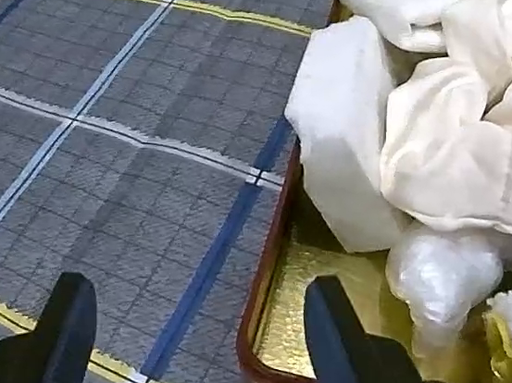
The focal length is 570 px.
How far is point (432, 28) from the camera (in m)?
0.210
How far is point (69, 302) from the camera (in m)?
0.104
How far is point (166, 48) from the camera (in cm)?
32.8
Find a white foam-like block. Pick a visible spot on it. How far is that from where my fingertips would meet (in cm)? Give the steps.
Where the fingertips would meet: at (196, 280), depth ≈ 13.1 cm
White foam-like block: at (343, 82), depth ≈ 20.4 cm
Forward = object depth - fingertip depth = 20.4 - 13.1 = 7.3 cm
Right of the fingertips ≈ 5.4 cm
Down from the fingertips ≈ -5.3 cm
Total distance = √(forward² + right² + down²) = √(7.3² + 5.4² + (-5.3)²) = 10.5 cm
